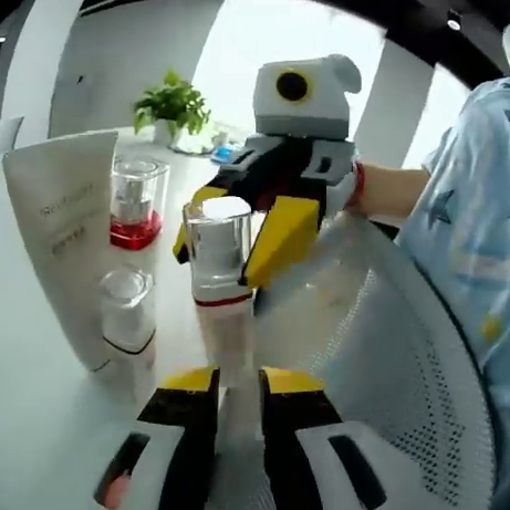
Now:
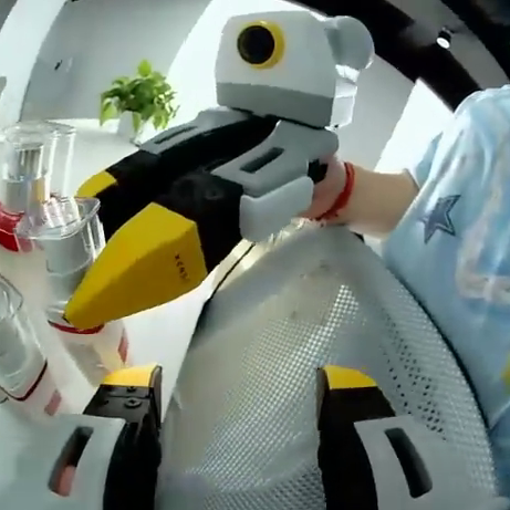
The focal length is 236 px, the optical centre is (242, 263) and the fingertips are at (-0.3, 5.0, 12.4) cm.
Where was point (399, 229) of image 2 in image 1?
[411, 217]
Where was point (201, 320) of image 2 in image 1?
[257, 305]
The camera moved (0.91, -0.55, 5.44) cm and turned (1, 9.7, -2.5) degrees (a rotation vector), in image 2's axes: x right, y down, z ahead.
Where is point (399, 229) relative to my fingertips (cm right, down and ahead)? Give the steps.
Same point in image 1: (411, 217)
Lens distortion: too large to triangulate
Estimated depth: about 14.6 cm
Right of the camera: about 11.8 cm
Down from the camera: about -2.5 cm
Offset = (right, down, depth) - fingertips = (11.8, -2.5, 14.6) - (-0.3, 5.0, 12.4) = (12.1, -7.5, 2.2) cm
Would the fingertips close on that exact spot? no
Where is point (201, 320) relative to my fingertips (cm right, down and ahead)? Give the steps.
Same point in image 1: (257, 305)
Lens distortion: small
Corrected for the turn = (257, 305) rotated by (-1, -9.7, 2.5) degrees = (215, 309)
Parallax in x = 215 - 201 = 14 px
Pixels from centre = 215 - 242 = -27 px
Depth = (focal length * move right - pixels from centre * move ahead) / parallax = (236 * 0.91 - (-27) * 5.44) / 14 = (214.76 - (-146.88)) / 14 = 361.64 / 14 = 25.8 cm
Right of the camera: about -4.6 cm
Down from the camera: about 6.5 cm
Offset = (right, down, depth) - fingertips = (-4.6, 6.5, 25.8) - (-0.3, 5.0, 12.4) = (-4.3, 1.5, 13.4) cm
Would the fingertips close on that exact spot? no
